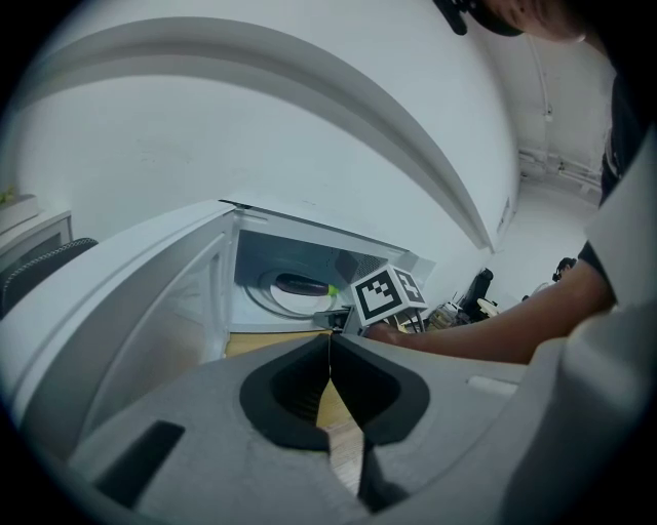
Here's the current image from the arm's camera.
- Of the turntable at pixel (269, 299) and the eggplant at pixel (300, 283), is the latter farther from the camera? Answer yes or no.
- yes
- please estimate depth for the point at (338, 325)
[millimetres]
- ~237mm
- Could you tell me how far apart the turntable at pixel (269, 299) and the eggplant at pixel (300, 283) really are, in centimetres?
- ~9.0cm
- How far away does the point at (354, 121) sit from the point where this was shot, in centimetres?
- ~52.6cm
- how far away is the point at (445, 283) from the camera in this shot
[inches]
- ~64.6in
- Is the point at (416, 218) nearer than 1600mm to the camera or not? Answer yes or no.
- yes
